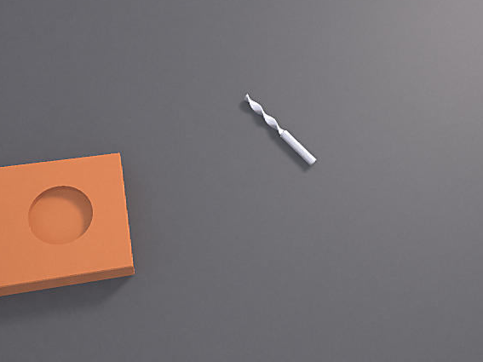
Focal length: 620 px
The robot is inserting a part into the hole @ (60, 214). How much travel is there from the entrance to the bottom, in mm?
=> ~5 mm.
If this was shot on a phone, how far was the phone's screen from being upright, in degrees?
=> ~66°.
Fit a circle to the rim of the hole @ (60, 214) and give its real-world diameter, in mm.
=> ~30 mm.
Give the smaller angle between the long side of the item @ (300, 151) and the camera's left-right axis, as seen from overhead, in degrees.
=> ~47°.
